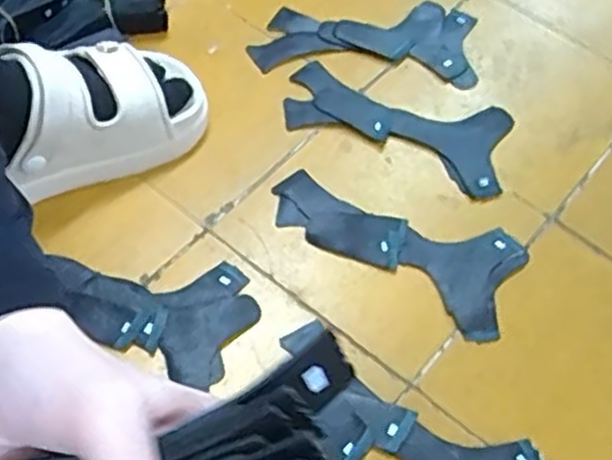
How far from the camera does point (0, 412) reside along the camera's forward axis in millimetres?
224

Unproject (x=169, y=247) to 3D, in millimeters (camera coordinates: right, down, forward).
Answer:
(-109, 14, 588)

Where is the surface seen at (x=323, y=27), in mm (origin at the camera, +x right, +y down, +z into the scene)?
(16, -190, 720)

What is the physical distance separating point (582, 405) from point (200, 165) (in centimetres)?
35.5

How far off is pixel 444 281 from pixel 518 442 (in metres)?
0.135

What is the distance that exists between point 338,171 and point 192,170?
12.5 centimetres

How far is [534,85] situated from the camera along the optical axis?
709 millimetres

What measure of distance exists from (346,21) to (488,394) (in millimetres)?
379

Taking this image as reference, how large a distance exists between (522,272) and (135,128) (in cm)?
32.6

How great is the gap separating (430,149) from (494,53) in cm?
13.6

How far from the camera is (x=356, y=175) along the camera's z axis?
642mm

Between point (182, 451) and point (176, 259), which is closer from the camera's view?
point (182, 451)

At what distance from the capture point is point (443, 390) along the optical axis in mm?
538

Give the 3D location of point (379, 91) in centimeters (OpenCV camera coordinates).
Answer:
(6.7, -12.5, 69.3)

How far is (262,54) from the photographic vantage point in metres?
0.705

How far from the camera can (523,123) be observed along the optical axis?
0.683 metres

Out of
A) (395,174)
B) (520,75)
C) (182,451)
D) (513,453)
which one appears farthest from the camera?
(520,75)

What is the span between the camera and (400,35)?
0.719 metres

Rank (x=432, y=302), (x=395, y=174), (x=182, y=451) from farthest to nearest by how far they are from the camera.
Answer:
(x=395, y=174), (x=432, y=302), (x=182, y=451)

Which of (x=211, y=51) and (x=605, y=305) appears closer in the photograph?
(x=605, y=305)

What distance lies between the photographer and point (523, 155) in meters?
0.663

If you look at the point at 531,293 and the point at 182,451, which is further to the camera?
the point at 531,293

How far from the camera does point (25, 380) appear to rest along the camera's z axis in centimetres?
21.8
